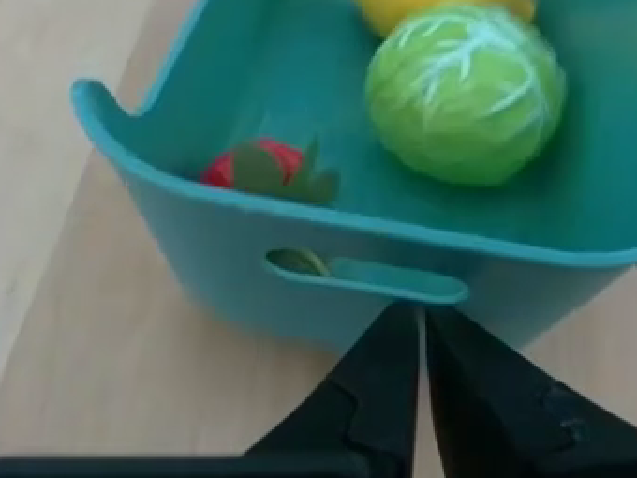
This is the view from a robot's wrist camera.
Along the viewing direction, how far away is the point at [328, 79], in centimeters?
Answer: Roughly 18.6 centimeters from the viewpoint.
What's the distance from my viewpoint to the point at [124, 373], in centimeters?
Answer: Around 14.6 centimeters.
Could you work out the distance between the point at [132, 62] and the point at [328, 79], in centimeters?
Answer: About 6.1 centimeters apart.
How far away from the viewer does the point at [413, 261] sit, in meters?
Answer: Around 0.094 meters.
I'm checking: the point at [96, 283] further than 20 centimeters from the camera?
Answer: No
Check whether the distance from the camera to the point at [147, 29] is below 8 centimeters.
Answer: No
